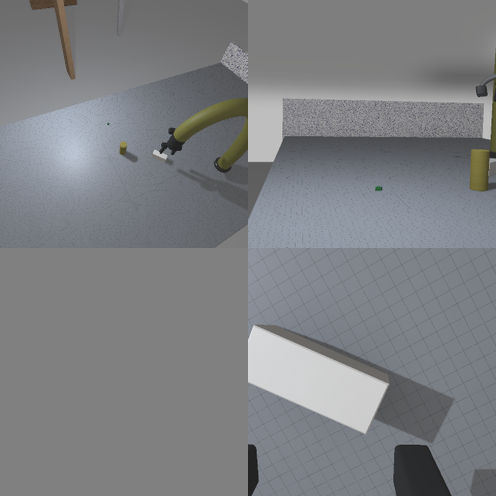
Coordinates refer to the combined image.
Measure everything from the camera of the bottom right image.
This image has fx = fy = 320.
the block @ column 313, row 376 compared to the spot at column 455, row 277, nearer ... the block @ column 313, row 376
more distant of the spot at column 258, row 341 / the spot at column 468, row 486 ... the spot at column 468, row 486
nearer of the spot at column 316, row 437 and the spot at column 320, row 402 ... the spot at column 320, row 402
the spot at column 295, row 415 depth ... 21.1 centimetres
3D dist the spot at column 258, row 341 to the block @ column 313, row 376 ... 3.5 centimetres
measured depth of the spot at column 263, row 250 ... 19.6 centimetres
